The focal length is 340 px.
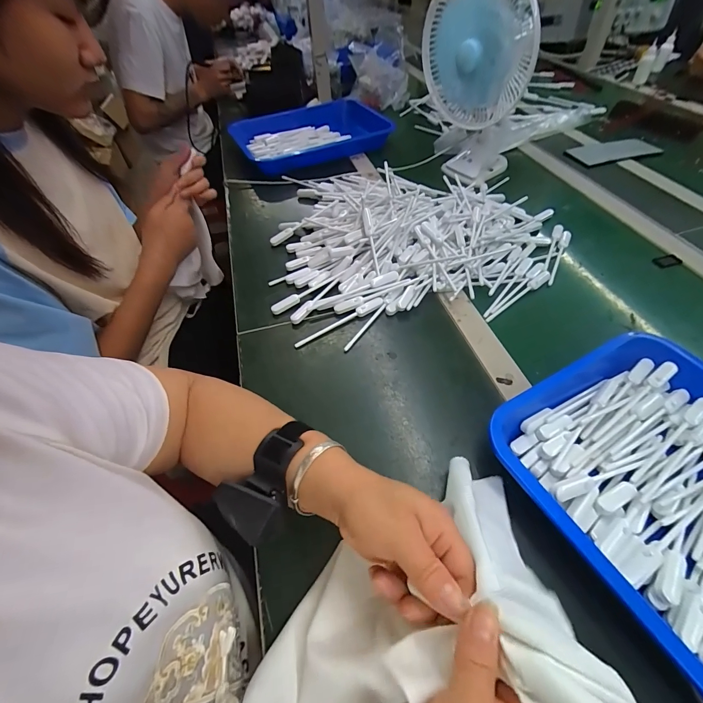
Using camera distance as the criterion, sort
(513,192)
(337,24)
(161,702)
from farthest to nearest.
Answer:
(337,24) → (513,192) → (161,702)

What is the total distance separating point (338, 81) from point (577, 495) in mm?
1291

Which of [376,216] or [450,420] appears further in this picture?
[376,216]

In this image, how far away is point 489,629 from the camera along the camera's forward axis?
0.188 metres

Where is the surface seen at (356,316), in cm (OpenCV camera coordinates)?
(0.8, -5.0, 48.9)

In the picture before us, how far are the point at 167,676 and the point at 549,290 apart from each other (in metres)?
0.586

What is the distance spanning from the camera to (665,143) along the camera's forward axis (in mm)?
800

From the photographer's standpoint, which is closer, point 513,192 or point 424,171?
point 513,192

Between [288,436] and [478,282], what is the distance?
1.226 ft

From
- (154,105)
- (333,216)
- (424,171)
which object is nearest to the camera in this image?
(333,216)

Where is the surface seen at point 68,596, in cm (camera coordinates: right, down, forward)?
(-14.6, 12.7, 17.8)

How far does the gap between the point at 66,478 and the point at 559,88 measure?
1464mm

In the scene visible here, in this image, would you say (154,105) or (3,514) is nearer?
(3,514)

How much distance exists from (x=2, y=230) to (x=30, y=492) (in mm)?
393

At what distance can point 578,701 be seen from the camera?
0.163m

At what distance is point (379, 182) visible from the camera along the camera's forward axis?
2.240 feet

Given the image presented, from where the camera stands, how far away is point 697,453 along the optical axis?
33.6cm

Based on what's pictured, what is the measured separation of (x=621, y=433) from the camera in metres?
0.344

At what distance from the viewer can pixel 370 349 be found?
454mm

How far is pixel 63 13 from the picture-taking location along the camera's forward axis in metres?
0.358

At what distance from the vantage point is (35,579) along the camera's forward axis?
6.67 inches

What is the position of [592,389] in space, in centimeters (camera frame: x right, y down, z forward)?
(27.2, 4.3, 38.8)

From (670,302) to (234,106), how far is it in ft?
4.337
